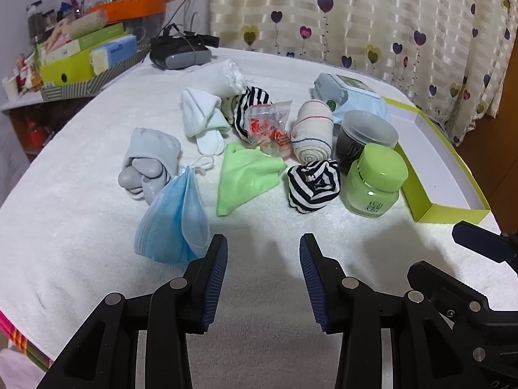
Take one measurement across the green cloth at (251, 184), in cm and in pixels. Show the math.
Real size ≈ 5.0 cm
Endpoints: (219, 177), (270, 189)
Size in the image = sqrt((270 - 219)^2 + (189 - 177)^2) = 52 px
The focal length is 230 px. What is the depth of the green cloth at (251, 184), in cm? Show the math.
Depth = focal length * real size / size in the image = 230 * 5.0 / 52 = 22.1 cm
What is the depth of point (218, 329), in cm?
12.8
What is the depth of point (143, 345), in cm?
11.0
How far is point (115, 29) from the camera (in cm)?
44.0
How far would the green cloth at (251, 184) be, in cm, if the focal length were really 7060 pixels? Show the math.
Depth = focal length * real size / size in the image = 7060 * 5.0 / 52 = 678.8 cm
